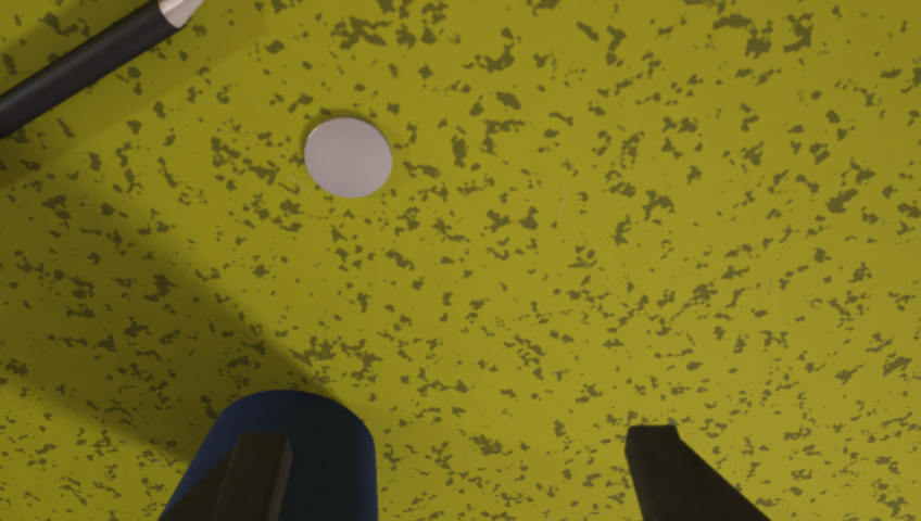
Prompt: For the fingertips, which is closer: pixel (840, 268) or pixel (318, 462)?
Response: Pixel (318, 462).

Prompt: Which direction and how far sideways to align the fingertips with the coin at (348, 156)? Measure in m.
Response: Left by 0.028 m.

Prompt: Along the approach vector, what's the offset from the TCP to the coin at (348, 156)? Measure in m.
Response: 0.083 m.

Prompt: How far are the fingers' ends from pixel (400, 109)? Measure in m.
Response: 0.091 m.

